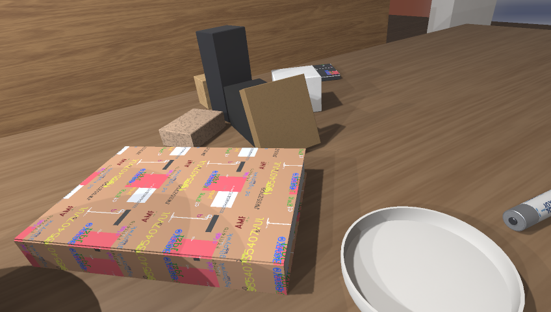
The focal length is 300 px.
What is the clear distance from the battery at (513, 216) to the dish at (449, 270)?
3.2 centimeters
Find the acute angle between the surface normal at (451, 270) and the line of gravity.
0°
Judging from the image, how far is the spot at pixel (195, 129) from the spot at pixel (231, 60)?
9.7 centimeters
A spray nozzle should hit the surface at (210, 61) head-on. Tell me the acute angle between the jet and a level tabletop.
0°
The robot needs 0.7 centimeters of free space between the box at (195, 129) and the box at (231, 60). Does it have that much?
yes
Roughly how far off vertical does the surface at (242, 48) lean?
0°
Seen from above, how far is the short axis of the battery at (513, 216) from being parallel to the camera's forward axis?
23°
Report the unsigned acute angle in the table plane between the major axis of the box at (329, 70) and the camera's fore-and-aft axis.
1°
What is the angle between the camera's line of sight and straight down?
59°
